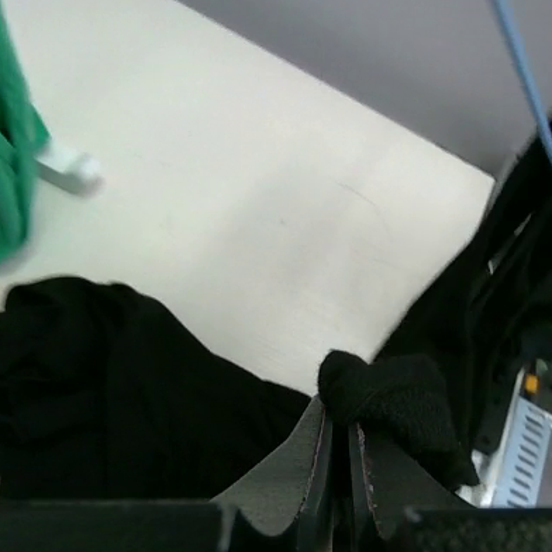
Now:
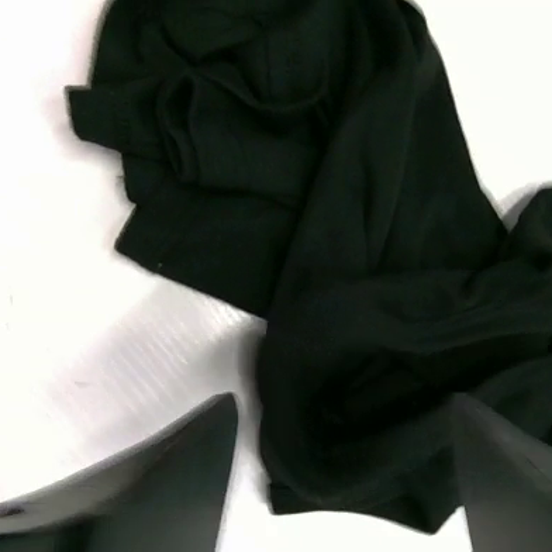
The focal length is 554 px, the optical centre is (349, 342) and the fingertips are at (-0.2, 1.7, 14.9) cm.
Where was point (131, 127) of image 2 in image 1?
out of view
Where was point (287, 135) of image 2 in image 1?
[79, 388]
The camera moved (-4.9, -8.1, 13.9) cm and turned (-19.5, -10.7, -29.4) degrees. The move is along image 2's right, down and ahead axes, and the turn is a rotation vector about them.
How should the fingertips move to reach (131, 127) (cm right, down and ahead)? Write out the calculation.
Same point in image 1: out of view, so can't triangulate
Depth by eye: about 22.7 cm
Right of the camera = (x - centre x) * depth / focal length = (131 - 349) * 22.7 / 554 = -8.9 cm
Down from the camera = (y - centre y) * depth / focal length = (127 - 342) * 22.7 / 554 = -8.8 cm
From the fingertips = (right, down, depth) - fingertips = (-8.9, -8.8, 22.7) - (-0.2, 1.7, 14.9) = (-8.7, -10.5, 7.8) cm
Between the fingers? no
